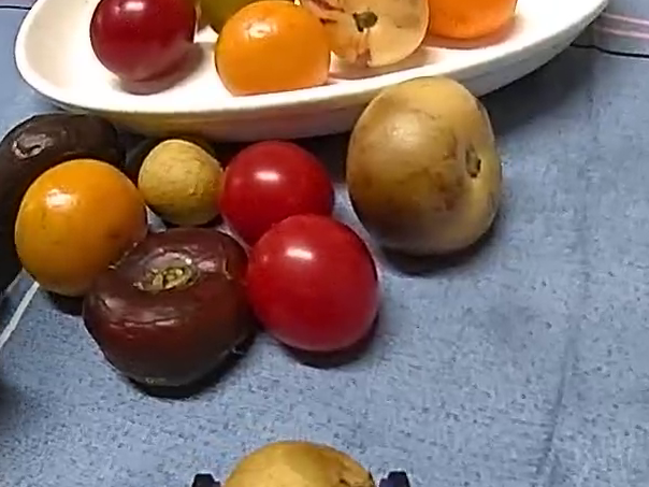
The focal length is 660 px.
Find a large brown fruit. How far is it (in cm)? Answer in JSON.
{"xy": [426, 165], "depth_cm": 14.2}
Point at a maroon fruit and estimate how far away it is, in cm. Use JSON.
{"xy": [166, 308], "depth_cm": 14.7}
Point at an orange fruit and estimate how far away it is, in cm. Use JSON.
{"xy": [77, 225], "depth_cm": 16.1}
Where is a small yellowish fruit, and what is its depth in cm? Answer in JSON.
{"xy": [179, 182], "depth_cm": 18.1}
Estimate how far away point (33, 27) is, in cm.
25.4
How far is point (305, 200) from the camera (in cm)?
16.1
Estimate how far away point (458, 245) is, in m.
0.159
